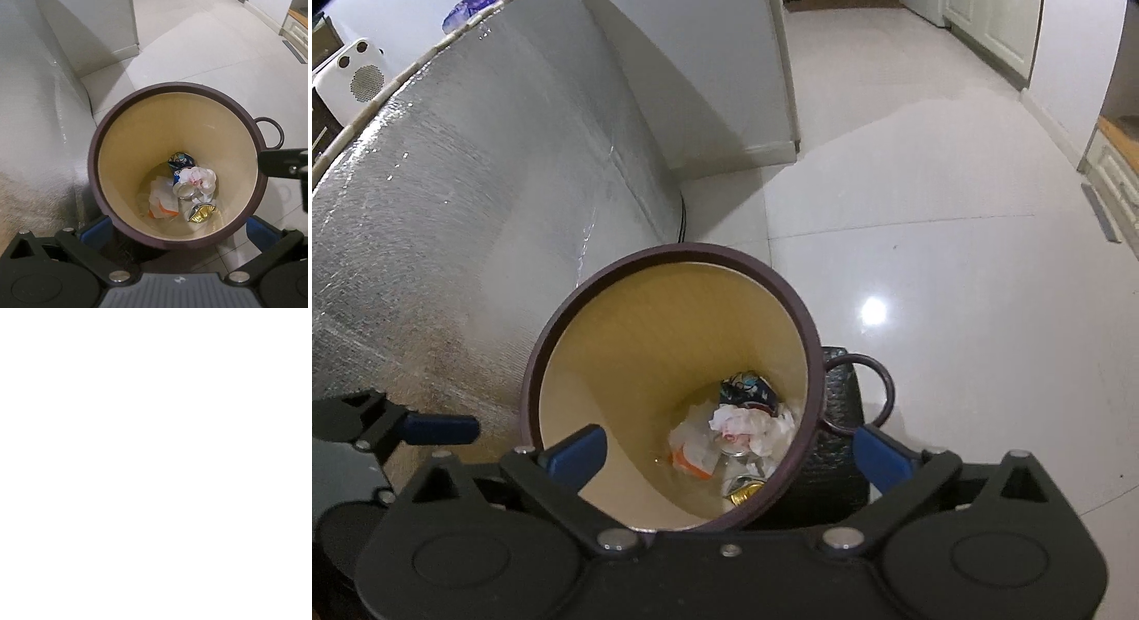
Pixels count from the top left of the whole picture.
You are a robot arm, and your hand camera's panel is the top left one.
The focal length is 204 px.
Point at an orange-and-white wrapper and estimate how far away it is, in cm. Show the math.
Position in the image: (162, 202)
Opposite edges: (161, 175), (165, 217)
Size in the image = √((165 − 161)² + (217 − 175)²) = 42 px
True size ≈ 10.2 cm
Depth = focal length × true size ÷ size in the image = 204 × 10.2 ÷ 42 = 49.5 cm
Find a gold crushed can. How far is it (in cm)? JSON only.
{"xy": [203, 210], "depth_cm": 46.4}
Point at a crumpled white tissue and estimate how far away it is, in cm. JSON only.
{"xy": [198, 178], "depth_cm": 42.7}
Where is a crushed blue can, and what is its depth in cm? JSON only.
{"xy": [180, 161], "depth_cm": 47.6}
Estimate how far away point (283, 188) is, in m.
0.773
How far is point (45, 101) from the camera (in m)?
0.370
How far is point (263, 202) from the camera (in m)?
0.753
